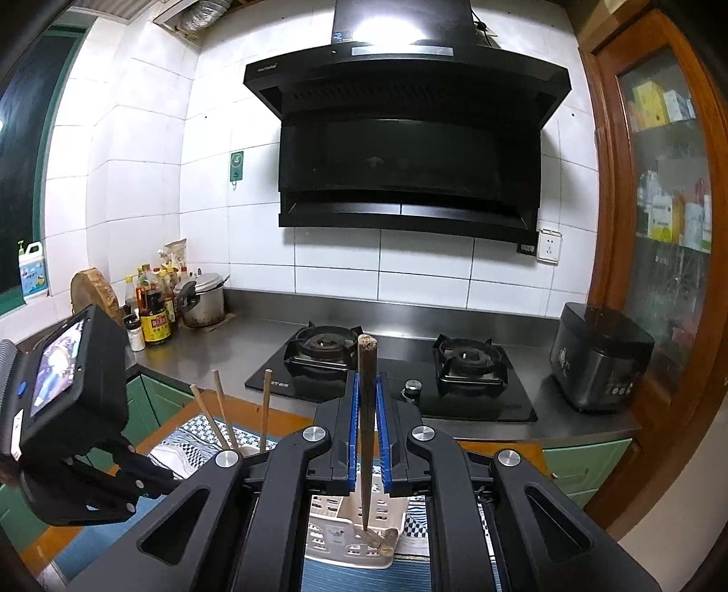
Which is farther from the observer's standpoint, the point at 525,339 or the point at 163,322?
the point at 525,339

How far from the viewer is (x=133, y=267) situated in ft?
2.867

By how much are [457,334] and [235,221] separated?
3.271 ft

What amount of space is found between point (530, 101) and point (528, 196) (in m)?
0.313

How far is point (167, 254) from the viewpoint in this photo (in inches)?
40.65

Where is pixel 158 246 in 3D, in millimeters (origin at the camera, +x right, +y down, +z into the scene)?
(-925, -289, 995)

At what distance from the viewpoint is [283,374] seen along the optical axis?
2.407ft

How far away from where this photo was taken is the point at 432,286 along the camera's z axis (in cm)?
97.3

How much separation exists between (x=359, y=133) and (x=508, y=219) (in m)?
0.562

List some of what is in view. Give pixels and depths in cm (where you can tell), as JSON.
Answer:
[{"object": "caddy", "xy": [350, 537], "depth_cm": 20.9}, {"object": "rice cooker", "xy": [596, 359], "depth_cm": 49.0}, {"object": "pot", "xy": [202, 300], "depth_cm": 95.7}, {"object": "dark chopstick", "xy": [365, 418]}]

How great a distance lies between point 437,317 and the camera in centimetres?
97.7

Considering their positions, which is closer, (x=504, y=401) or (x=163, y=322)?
(x=504, y=401)

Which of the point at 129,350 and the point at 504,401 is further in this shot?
the point at 129,350

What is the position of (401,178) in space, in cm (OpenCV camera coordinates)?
(12.0, -40.7, 79.7)

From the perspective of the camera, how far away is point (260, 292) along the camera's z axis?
1.096 metres

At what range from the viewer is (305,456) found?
7.0 centimetres

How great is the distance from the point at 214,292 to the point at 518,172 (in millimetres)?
1177

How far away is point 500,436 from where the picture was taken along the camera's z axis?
20.04 inches
